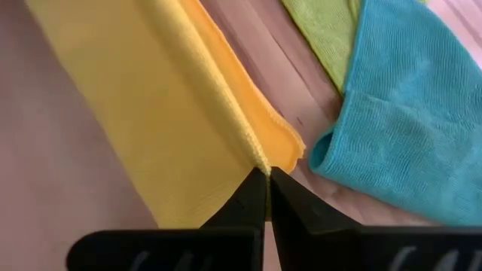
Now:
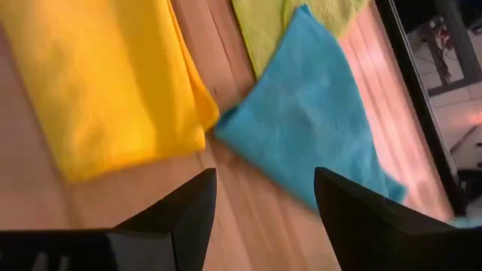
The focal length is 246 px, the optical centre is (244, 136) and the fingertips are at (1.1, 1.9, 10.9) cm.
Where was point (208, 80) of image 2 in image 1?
[288, 111]
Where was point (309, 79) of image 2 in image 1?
[402, 70]
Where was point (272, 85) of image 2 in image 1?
[361, 95]
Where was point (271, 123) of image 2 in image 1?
[372, 144]
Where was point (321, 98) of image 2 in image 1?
[424, 90]
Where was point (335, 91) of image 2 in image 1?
[440, 72]
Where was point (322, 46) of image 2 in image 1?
[407, 19]
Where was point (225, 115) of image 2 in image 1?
[319, 150]
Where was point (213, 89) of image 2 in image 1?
[297, 120]
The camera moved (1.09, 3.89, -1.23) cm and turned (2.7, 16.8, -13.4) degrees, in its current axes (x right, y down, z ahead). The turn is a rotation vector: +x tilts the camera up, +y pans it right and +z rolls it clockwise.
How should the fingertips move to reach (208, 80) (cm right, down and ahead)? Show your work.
Same point in image 1: (288, 111)
Lens distortion: small
Without the rotation = (288, 111) rotated by (-2.7, -16.8, 13.4) degrees = (219, 125)
Shift in y = 125 - 80 = 45 px
Pixels from centre = 125 - 136 = -11 px
Depth = (focal length * move down - pixels from centre * move ahead) / shift = (246 * 3.89 - (-11) * (-1.23)) / 45 = (956.94 - 13.53) / 45 = 943.41 / 45 = 21.0 cm
Right of the camera = (x - centre x) * depth / focal length = (208 - 244) * 21.0 / 246 = -3.1 cm
Down from the camera = (y - centre y) * depth / focal length = (80 - 136) * 21.0 / 246 = -4.8 cm
From the fingertips = (right, down, depth) - fingertips = (-3.1, -4.8, 21.0) - (1.1, 1.9, 10.9) = (-4.2, -6.7, 10.1) cm
Between the fingers? no
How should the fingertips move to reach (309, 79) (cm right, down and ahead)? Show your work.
Same point in image 1: (402, 70)
Lens distortion: small
Without the rotation = (402, 70) rotated by (-2.7, -16.8, 13.4) degrees = (322, 115)
Shift in y = 115 - 79 = 36 px
Pixels from centre = 115 - 136 = -21 px
Depth = (focal length * move down - pixels from centre * move ahead) / shift = (246 * 3.89 - (-21) * (-1.23)) / 36 = (956.94 - 25.83) / 36 = 931.11 / 36 = 25.9 cm
Right of the camera = (x - centre x) * depth / focal length = (309 - 244) * 25.9 / 246 = 6.8 cm
Down from the camera = (y - centre y) * depth / focal length = (79 - 136) * 25.9 / 246 = -6.0 cm
From the fingertips = (right, down, depth) - fingertips = (6.8, -6.0, 25.9) - (1.1, 1.9, 10.9) = (5.7, -7.9, 15.0) cm
Between the fingers? no
